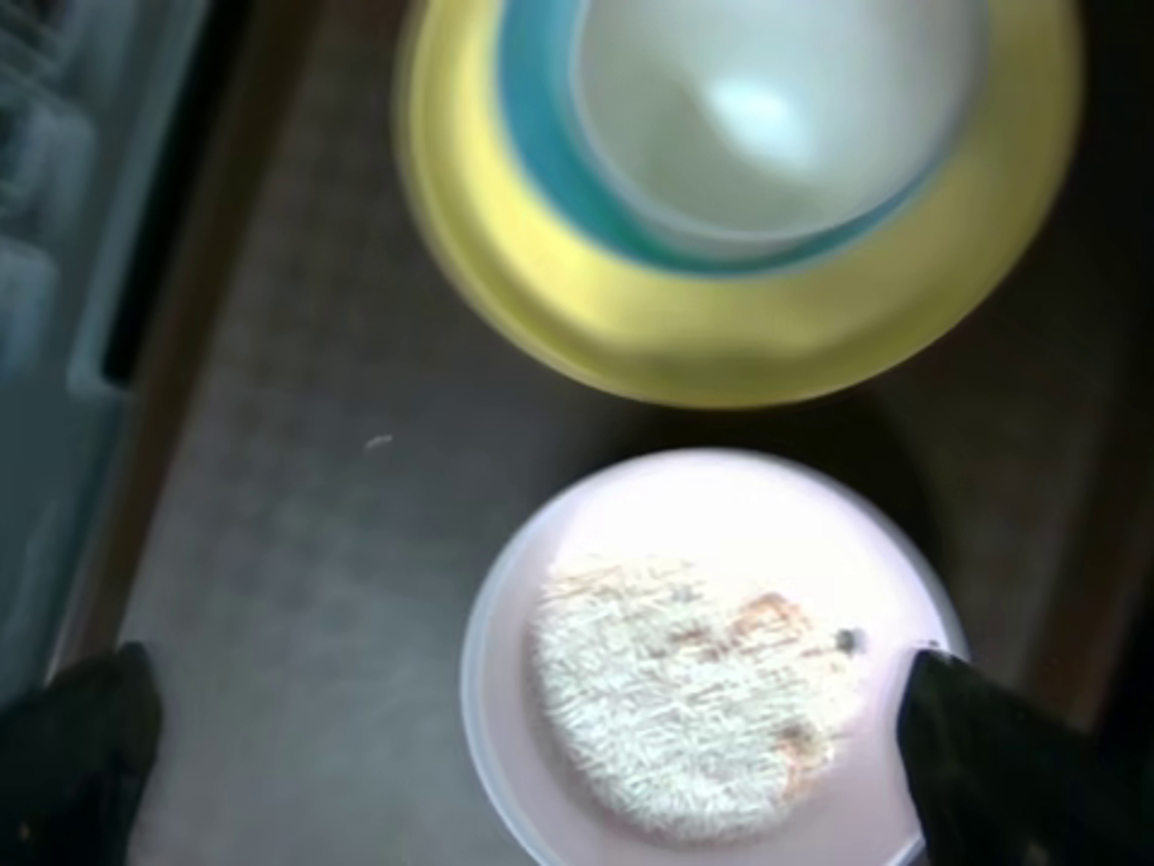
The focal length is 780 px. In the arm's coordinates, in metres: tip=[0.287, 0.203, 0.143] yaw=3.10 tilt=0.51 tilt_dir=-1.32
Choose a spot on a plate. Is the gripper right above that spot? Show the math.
Plate: pixel (667, 337)
Going straight down, the gripper lands at: (597, 576)
Gap right in the image ≈ 0.021 m
Gap up in the image ≈ 0.072 m
Image right, in the arm's axes = (cos(yaw), sin(yaw)) = (cos(3.10), sin(3.10)) = (-0.999, 0.042)
Image up, in the arm's axes = (-sin(yaw), cos(yaw)) = (-0.042, -0.999)
Move = gap right × image right + gap up × image up = 0.021 × (-0.999, 0.042) + 0.072 × (-0.042, -0.999) = (-0.024, -0.071) m
Target = tip + move = (0.287, 0.203) + (-0.024, -0.071) = (0.263, 0.132) m
Distance to move = √((-0.024)² + (-0.071)²) = 0.075 m
Lined up (within 0.02 m)? 0.075 ≥ 0.02, so no
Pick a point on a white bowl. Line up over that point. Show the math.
White bowl: pixel (770, 109)
Going straight down, the gripper lands at: (597, 576)
Gap right in the image ≈ 0.040 m
Gap up in the image ≈ 0.103 m
Image right, in the arm's axes = (cos(yaw), sin(yaw)) = (cos(3.10), sin(3.10)) = (-0.999, 0.042)
Image up, in the arm's axes = (-sin(yaw), cos(yaw)) = (-0.042, -0.999)
Move = gap right × image right + gap up × image up = 0.040 × (-0.999, 0.042) + 0.103 × (-0.042, -0.999) = (-0.044, -0.101) m
Target = tip + move = (0.287, 0.203) + (-0.044, -0.101) = (0.243, 0.102) m
Distance to move = √((-0.044)² + (-0.101)²) = 0.110 m
Lined up to begin with (within 0.02 m)? 0.110 ≥ 0.02, so no
